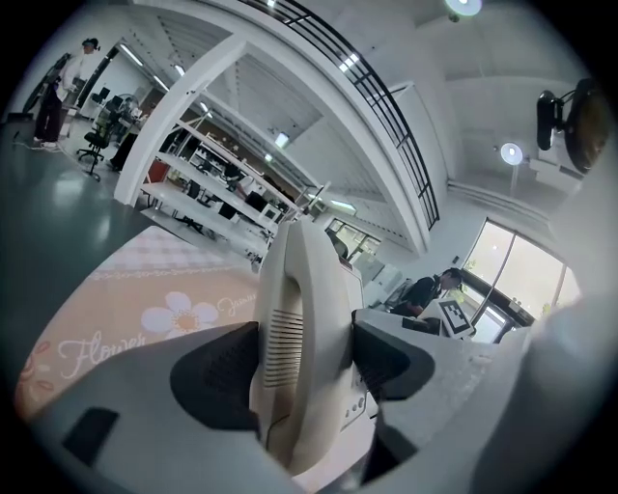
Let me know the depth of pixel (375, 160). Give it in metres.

1.781 metres.

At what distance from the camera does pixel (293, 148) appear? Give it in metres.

3.300 metres.

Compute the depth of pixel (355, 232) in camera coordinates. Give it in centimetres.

523.4 centimetres.

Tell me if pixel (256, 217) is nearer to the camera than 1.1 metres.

No.

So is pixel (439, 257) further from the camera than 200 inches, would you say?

No.

